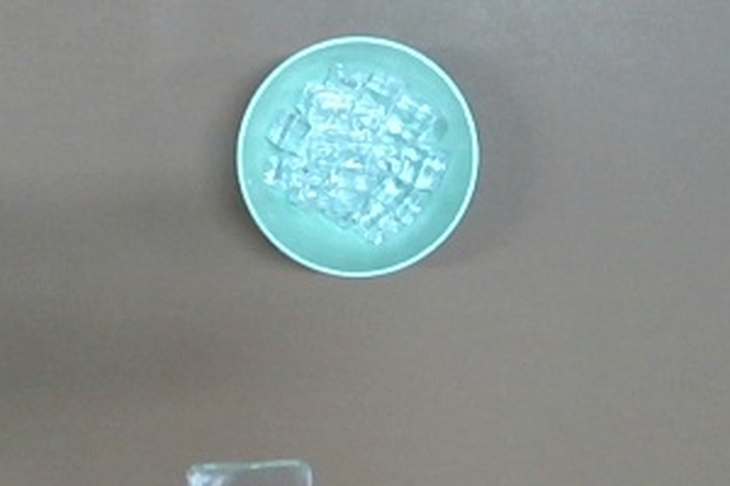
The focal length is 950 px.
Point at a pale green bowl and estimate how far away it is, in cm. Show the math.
Pixel: (358, 156)
Endpoints: (237, 157), (478, 157)
Size in the image = 478 − 237 = 241 px
True size ≈ 13.8 cm
Distance from the camera = focal length × true size ÷ size in the image = 950 × 13.8 ÷ 241 = 54.4 cm
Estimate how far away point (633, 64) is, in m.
0.570
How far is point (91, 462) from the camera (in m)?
0.613
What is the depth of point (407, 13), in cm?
56.7
